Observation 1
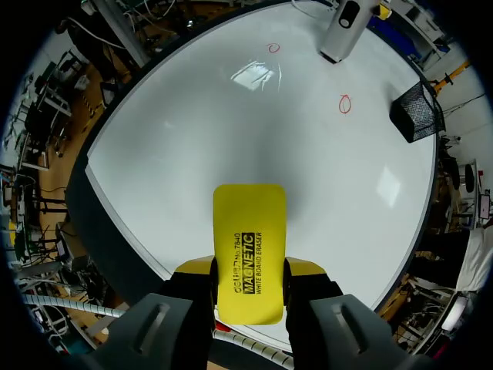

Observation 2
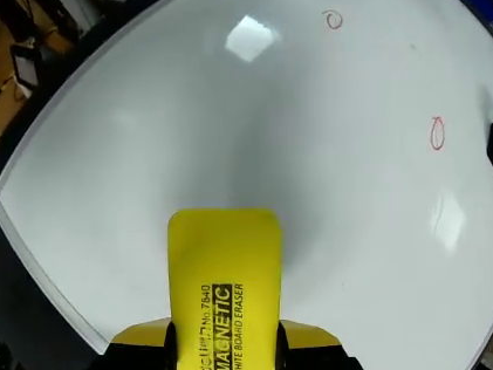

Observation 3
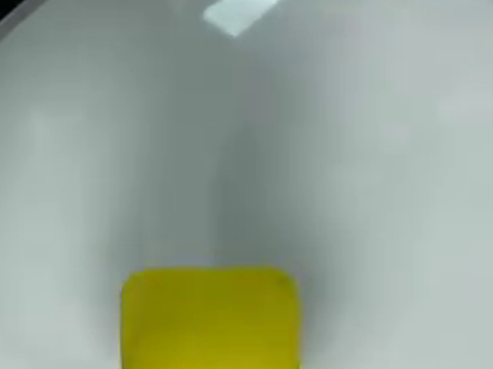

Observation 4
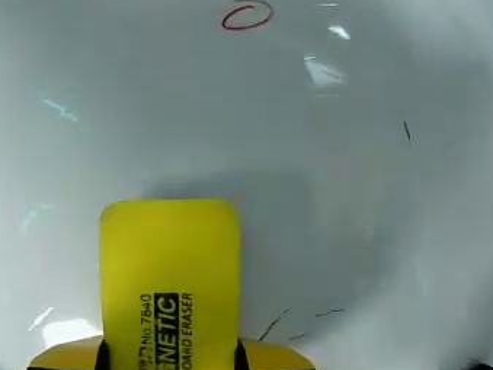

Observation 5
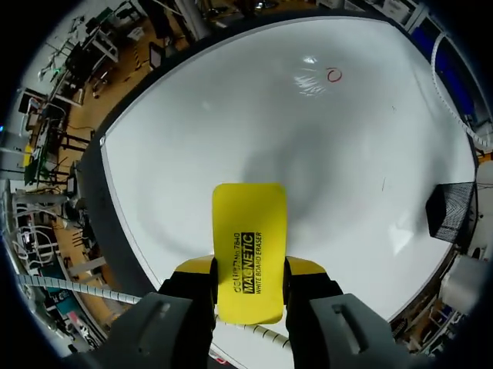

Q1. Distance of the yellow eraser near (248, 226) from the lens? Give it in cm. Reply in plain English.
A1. The yellow eraser near (248, 226) has a depth from the camera of 9.2 centimeters.

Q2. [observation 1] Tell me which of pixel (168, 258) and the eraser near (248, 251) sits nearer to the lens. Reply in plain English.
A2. Comparing pixel (168, 258) with the eraser near (248, 251), the nearer to the camera is the eraser near (248, 251).

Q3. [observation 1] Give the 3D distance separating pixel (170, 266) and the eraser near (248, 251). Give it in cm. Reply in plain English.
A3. The direct distance between pixel (170, 266) and the eraser near (248, 251) works out to 14.2 centimeters.

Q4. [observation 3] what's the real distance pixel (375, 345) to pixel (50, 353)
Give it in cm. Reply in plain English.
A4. The straight-line distance between pixel (375, 345) and pixel (50, 353) is 15.3 centimeters.

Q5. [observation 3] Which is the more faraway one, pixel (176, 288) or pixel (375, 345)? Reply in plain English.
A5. Of the two, pixel (176, 288) and pixel (375, 345), the farther is pixel (375, 345).

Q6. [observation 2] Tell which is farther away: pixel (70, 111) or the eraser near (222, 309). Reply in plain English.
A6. Of the pair pixel (70, 111) and the eraser near (222, 309), the one farther out is pixel (70, 111).

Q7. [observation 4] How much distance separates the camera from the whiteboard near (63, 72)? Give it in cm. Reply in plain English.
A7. The depth at the whiteboard near (63, 72) is 13.5 centimeters.

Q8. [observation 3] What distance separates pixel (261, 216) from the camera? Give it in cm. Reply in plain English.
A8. The photo places pixel (261, 216) at a depth of 17.6 centimeters.

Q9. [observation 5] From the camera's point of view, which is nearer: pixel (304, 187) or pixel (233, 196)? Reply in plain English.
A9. Between pixel (304, 187) and pixel (233, 196), the one more in the foreground is pixel (233, 196).

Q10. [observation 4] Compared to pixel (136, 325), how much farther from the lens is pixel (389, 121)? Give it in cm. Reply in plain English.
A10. With pixel (136, 325) set to zero depth, pixel (389, 121) sits at 7.3 centimeters.

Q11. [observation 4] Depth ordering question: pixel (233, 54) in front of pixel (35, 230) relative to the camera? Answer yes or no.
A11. No.

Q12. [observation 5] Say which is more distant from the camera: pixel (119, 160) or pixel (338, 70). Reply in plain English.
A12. Seen from the camera, of pixel (119, 160) and pixel (338, 70) the further one is pixel (119, 160).

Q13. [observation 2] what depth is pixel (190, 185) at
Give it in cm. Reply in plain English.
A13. The estimated depth of pixel (190, 185) from the camera is 17.1 centimeters.

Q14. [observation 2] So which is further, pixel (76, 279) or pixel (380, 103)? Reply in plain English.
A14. Comparing pixel (76, 279) with pixel (380, 103), the object at greater depth is pixel (380, 103).

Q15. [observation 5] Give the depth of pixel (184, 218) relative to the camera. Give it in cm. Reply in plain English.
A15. The depth at pixel (184, 218) is 17.9 centimeters.

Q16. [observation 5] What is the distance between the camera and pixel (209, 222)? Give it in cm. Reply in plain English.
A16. The depth at pixel (209, 222) is 17.5 centimeters.

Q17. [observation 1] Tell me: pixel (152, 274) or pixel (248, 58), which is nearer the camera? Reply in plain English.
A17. Between pixel (248, 58) and pixel (152, 274), the nearer to the camera turns out to be pixel (152, 274).

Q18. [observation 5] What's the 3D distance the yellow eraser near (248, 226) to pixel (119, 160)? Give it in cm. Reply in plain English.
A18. The vector from the yellow eraser near (248, 226) to pixel (119, 160) has a length of 24.3 centimeters.

